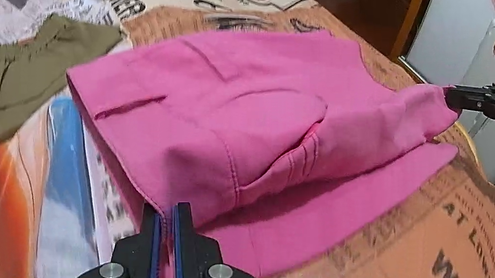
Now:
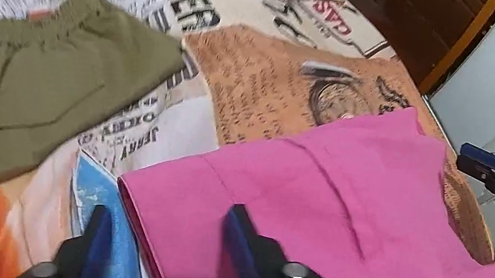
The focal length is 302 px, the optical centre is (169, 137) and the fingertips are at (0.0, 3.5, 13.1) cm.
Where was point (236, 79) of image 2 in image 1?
[150, 32]
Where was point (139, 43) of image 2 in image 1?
[93, 37]
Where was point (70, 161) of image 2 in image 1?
[48, 104]
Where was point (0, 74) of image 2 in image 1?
[1, 78]
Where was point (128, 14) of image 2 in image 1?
[86, 23]
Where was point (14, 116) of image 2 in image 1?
[12, 98]
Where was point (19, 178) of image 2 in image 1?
[17, 129]
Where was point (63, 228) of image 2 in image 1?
[42, 137]
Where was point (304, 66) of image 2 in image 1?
[206, 17]
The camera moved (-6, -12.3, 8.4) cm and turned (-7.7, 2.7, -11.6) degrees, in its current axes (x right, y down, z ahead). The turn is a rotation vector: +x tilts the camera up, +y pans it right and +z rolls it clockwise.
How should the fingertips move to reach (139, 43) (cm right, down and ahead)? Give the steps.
Same point in image 1: (93, 37)
Lens distortion: too large to triangulate
Depth: about 28.9 cm
Right of the camera: about -3.0 cm
Down from the camera: about -9.3 cm
Offset = (right, down, depth) - fingertips = (-3.0, -9.3, 28.9) - (0.0, 3.5, 13.1) = (-3.0, -12.8, 15.8) cm
Between the fingers? no
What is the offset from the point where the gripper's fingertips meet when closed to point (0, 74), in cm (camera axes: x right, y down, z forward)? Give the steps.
Same point in image 1: (1, 78)
Lens distortion: too large to triangulate
Depth: about 27.3 cm
Right of the camera: about -17.6 cm
Down from the camera: about -6.5 cm
Offset = (right, down, depth) - fingertips = (-17.6, -6.5, 27.3) - (0.0, 3.5, 13.1) = (-17.6, -10.0, 14.2) cm
Between the fingers? no
